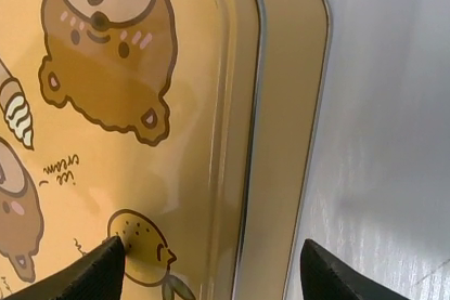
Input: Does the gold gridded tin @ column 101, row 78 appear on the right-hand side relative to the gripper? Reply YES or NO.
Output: NO
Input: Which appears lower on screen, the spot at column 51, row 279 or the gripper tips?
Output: The spot at column 51, row 279
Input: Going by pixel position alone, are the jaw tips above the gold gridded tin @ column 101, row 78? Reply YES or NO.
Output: NO
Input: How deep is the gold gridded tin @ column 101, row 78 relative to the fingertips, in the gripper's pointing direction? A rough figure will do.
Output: About 3 cm
